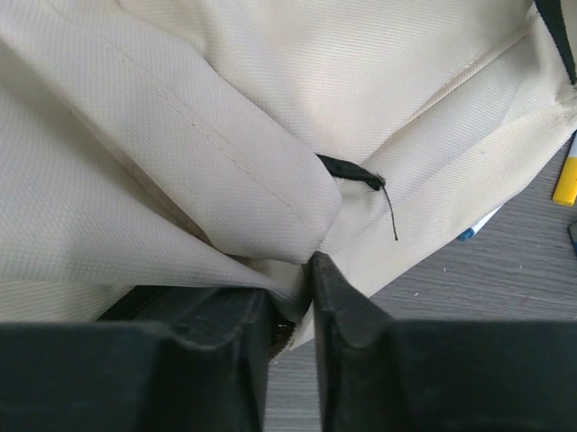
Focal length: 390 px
* **camera depth of the cloth at column 187, row 172:** 10.5 centimeters
* **lens-to-spot at pixel column 474, row 246 distance:** 24.2 centimeters
* **closer: the spot at pixel column 484, row 279 or the spot at pixel column 73, row 261:** the spot at pixel column 73, row 261
* **Euclidean distance the cloth at column 187, row 172 to the spot at pixel column 73, row 261:** 3.6 centimeters
* **range to the spot at pixel column 168, row 139:** 10.6 centimeters
* **the spot at pixel column 349, row 175 depth from viewpoint:** 15.1 centimeters
* **the spot at pixel column 218, row 271 depth (from camera):** 9.6 centimeters
